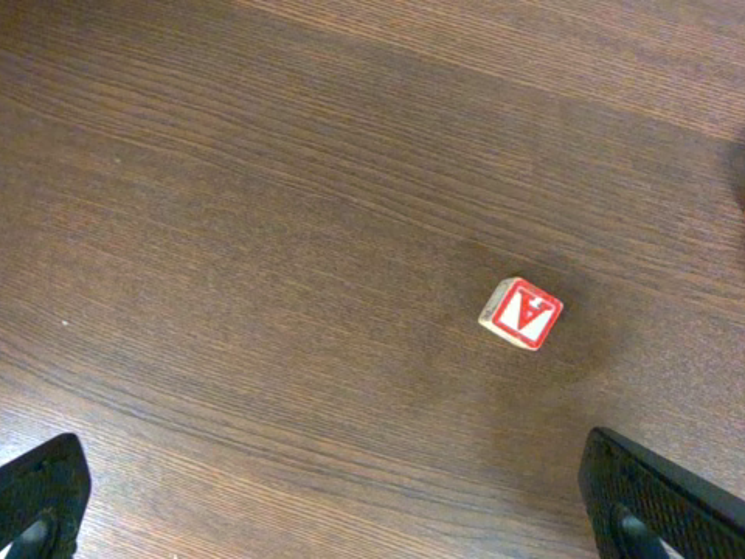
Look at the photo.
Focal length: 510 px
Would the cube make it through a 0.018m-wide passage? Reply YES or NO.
NO.
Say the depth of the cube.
Around 0.271m.
